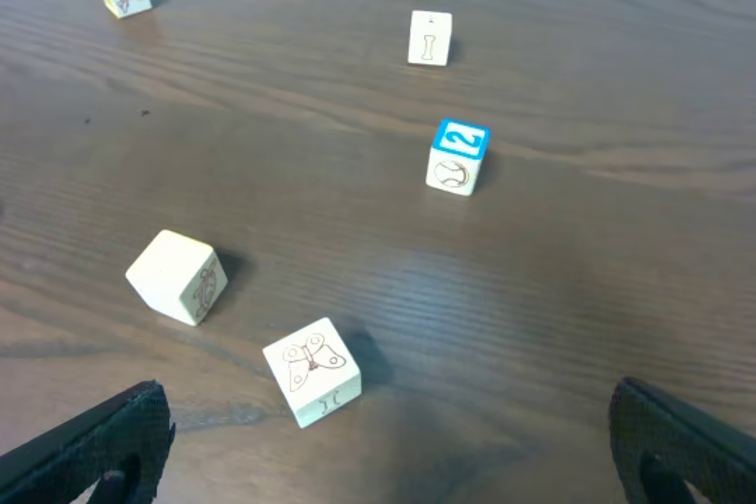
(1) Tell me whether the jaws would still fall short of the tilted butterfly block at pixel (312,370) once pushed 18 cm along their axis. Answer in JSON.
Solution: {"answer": false}
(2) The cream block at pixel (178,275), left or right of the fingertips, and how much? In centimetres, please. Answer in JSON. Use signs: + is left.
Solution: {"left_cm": 9.1}
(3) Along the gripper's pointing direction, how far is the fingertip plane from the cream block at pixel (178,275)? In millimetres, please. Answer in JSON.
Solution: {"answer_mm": 106}
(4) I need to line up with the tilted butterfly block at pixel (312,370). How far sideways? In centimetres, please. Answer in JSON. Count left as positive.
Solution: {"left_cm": 2.8}
